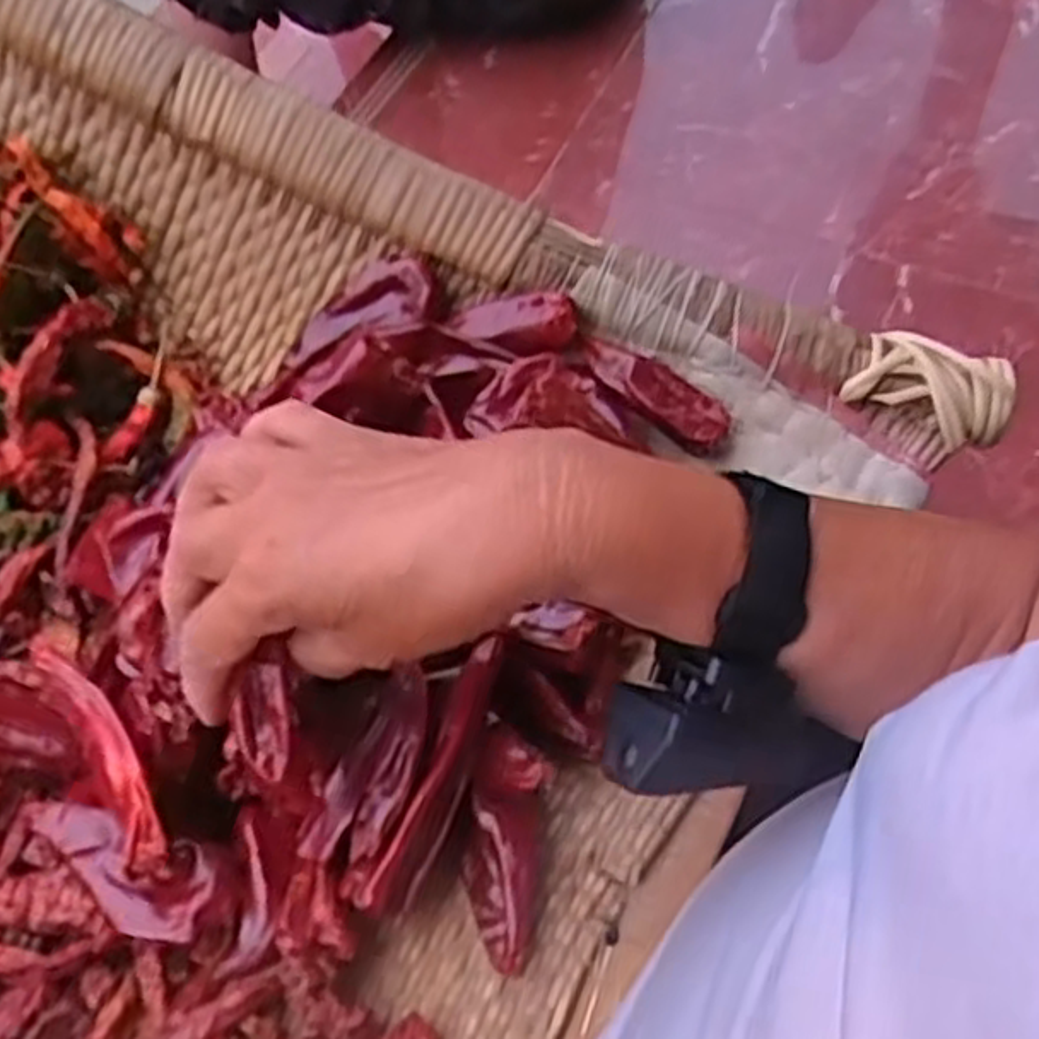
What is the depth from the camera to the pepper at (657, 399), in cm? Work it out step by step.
Opposite edges: (583, 343), (726, 441)
True size parallel to the image plane ≈ 7.9 cm
Size in pixels = √((726 − 583)² + (441 − 343)²) = 173 px
Focal length ≈ 1130 px
Distance from the camera = focal length × true size ÷ size in pixels = 1130 × 7.9 ÷ 173 = 51.6 cm
